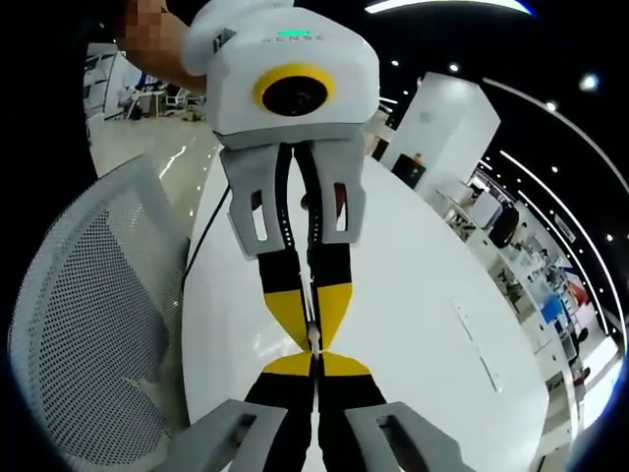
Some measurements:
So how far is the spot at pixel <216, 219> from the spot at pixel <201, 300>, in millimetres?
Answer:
176 millimetres
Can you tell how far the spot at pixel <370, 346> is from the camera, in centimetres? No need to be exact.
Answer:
29 centimetres
